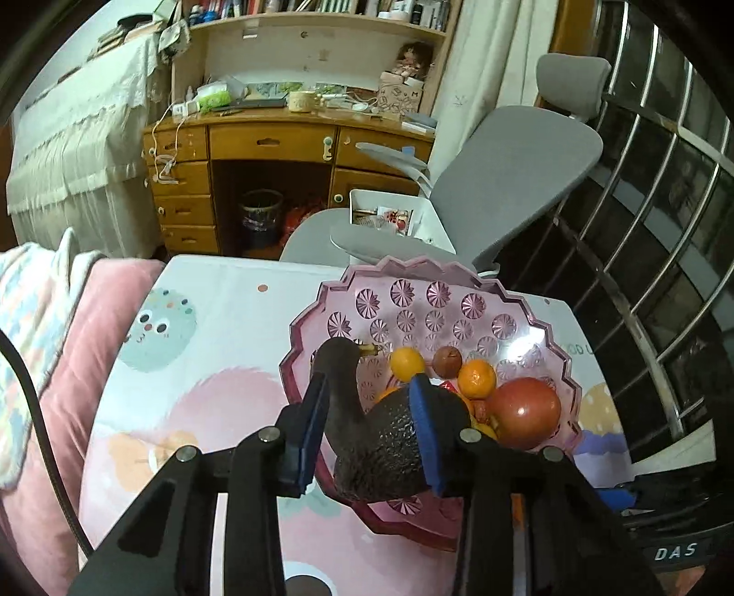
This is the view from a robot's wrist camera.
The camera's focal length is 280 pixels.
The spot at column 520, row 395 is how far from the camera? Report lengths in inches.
7.5
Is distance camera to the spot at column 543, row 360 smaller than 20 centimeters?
Nope
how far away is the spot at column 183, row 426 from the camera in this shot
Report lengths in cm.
20.3
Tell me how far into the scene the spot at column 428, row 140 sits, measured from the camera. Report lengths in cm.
84.8
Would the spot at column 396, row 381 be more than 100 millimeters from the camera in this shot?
Yep
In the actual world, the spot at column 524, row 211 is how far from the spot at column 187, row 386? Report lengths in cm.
54.9
